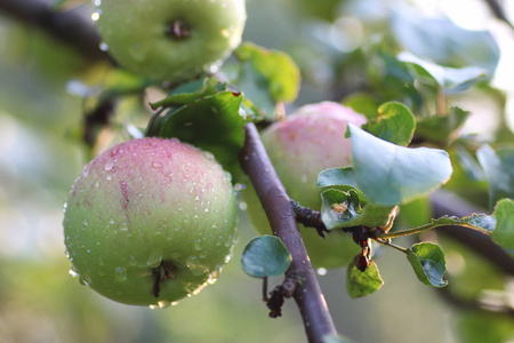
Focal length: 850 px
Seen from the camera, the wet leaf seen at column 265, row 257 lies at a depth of 32 cm.
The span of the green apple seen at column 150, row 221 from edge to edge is 7 cm.
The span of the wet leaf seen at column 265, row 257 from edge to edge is 2 cm.
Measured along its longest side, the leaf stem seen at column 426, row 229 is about 5 cm.
